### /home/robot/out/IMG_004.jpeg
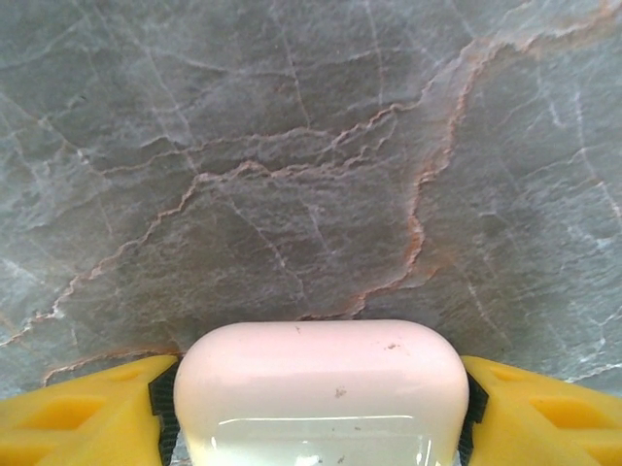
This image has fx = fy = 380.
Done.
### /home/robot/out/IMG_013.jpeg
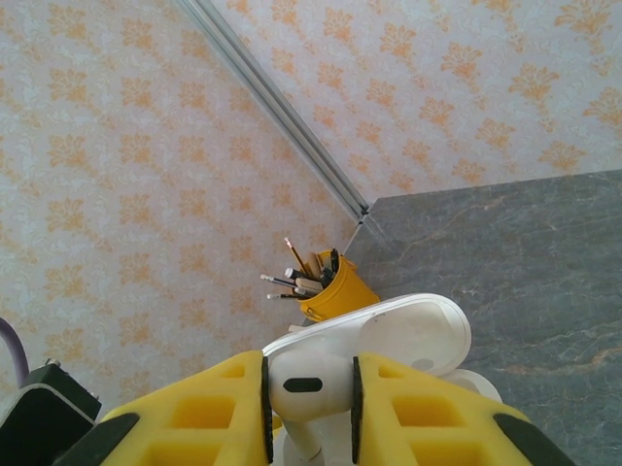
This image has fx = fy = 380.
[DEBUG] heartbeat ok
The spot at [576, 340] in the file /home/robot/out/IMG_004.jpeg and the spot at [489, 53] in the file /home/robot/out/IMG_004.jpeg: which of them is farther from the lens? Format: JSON {"estimate": "spot at [576, 340] in the file /home/robot/out/IMG_004.jpeg"}
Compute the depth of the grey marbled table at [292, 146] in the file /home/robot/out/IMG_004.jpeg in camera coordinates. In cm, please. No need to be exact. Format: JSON {"estimate_cm": 7}
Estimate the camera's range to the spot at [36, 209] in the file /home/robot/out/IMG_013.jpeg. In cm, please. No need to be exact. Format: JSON {"estimate_cm": 52}
